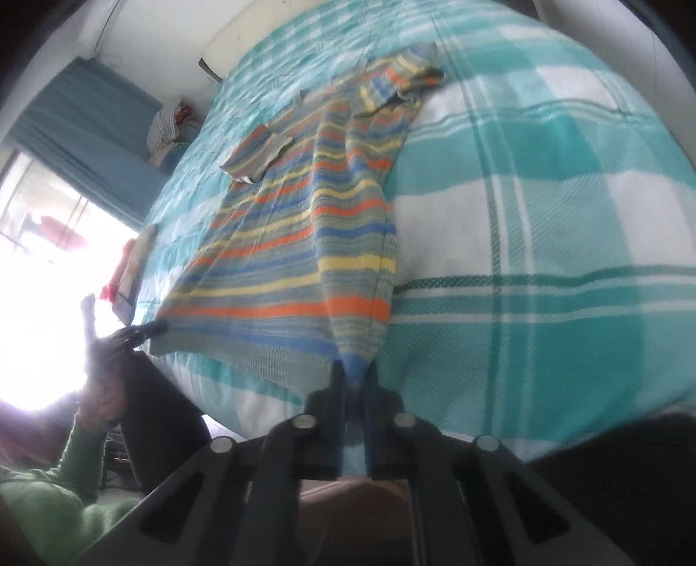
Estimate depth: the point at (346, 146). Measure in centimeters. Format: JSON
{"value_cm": 26.5}

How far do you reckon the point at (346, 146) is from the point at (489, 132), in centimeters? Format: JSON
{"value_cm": 15.7}

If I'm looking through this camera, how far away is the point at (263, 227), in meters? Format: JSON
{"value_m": 0.302}

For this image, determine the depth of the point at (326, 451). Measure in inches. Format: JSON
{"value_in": 2.7}

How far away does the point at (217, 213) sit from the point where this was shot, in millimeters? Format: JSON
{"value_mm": 402}

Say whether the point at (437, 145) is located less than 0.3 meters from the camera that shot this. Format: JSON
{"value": true}

